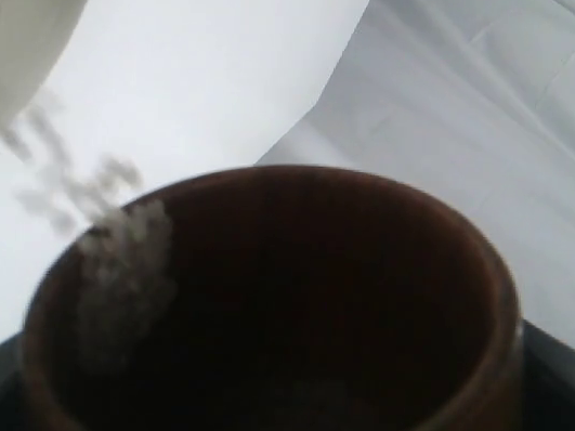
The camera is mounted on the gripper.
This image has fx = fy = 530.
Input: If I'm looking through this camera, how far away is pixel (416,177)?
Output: Pixel (416,177) sits about 91.3 centimeters away.
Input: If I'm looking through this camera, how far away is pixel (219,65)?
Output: Pixel (219,65) sits about 37.5 centimeters away.
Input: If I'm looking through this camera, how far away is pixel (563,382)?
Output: Pixel (563,382) sits about 7.7 centimeters away.
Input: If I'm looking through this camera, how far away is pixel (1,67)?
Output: Pixel (1,67) sits about 13.3 centimeters away.
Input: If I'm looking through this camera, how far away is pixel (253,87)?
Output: Pixel (253,87) sits about 48.4 centimeters away.
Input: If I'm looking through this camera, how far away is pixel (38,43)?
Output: Pixel (38,43) sits about 13.5 centimeters away.
